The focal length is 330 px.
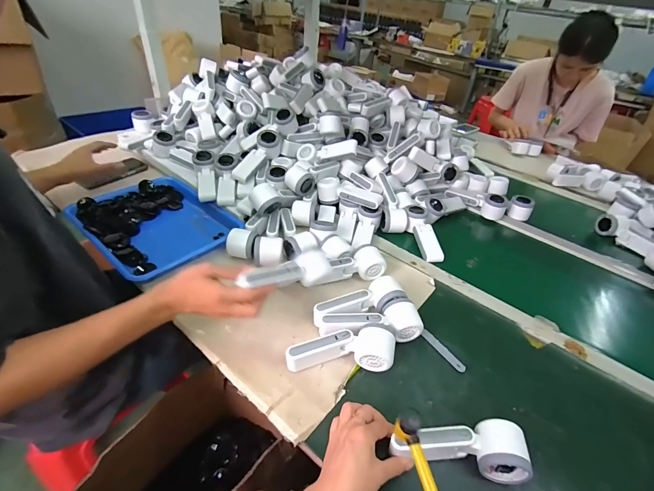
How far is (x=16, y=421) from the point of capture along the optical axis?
517 mm

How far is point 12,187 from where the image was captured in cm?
42.0

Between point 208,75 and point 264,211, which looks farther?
point 208,75

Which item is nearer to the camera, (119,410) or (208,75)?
(119,410)

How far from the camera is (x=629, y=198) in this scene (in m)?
0.97

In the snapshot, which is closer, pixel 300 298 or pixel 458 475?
pixel 458 475

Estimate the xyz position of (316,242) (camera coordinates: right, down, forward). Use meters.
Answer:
(-0.020, -0.006, 0.682)

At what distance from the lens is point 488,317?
607 millimetres

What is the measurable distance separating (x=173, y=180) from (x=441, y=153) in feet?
2.47

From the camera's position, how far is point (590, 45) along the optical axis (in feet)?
3.85

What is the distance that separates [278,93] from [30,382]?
2.976 feet

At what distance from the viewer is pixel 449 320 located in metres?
0.60

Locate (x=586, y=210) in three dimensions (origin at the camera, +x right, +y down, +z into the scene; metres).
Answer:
(0.877, -0.119, 1.087)

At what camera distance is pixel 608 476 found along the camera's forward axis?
16.52 inches

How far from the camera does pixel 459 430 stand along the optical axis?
1.336 ft

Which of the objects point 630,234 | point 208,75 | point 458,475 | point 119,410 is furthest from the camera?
point 208,75

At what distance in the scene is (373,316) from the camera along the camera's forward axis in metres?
0.54

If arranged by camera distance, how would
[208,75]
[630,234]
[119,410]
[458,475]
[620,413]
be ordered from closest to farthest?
[458,475] → [620,413] → [119,410] → [630,234] → [208,75]

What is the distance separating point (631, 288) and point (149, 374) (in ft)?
3.58

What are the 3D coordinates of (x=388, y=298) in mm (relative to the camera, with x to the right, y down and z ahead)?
(106, 92, 570)

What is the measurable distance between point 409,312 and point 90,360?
44.9 cm

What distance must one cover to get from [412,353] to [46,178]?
2.776ft

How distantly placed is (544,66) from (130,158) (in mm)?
1645
